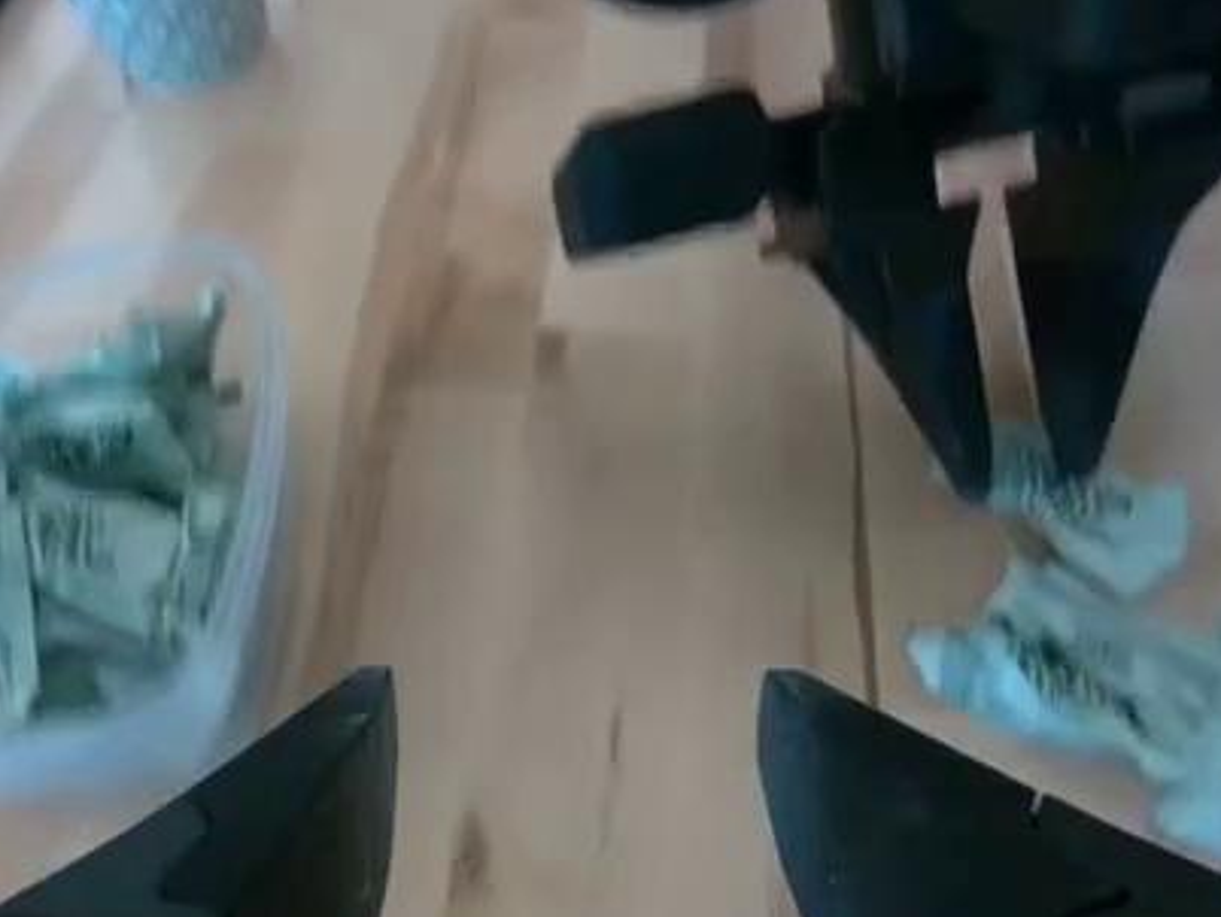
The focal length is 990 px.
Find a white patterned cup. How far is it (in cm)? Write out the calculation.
Position in the image: (183, 31)
Edge pixels: (98, 37), (265, 37)
Size in pixels = 265 - 98 = 167 px
Physical size ≈ 6.2 cm
Depth = focal length · physical size / size in pixels = 990 · 6.2 / 167 = 36.8 cm
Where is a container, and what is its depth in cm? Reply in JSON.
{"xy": [141, 742], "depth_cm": 19.5}
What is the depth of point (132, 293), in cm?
31.9
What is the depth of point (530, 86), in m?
0.36
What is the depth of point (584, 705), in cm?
21.9
